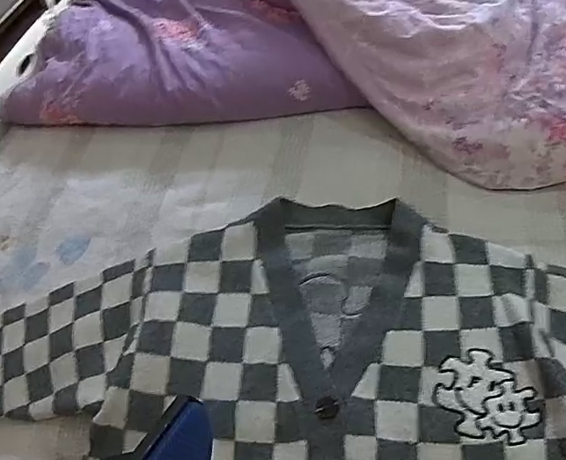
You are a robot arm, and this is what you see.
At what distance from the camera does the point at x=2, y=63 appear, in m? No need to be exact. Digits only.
1.71
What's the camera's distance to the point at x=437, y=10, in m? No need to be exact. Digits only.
0.77
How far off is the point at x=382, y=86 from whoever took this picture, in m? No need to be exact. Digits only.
0.79
